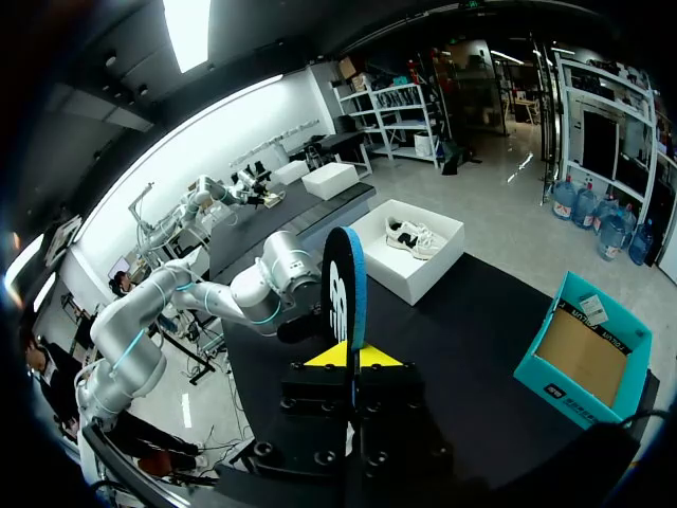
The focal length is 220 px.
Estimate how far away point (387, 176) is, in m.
3.474
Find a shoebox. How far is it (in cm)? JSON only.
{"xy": [417, 277], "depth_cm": 63.0}
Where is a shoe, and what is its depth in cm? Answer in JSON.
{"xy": [405, 235], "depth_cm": 84.8}
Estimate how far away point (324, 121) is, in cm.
420.6
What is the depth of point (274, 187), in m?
2.300
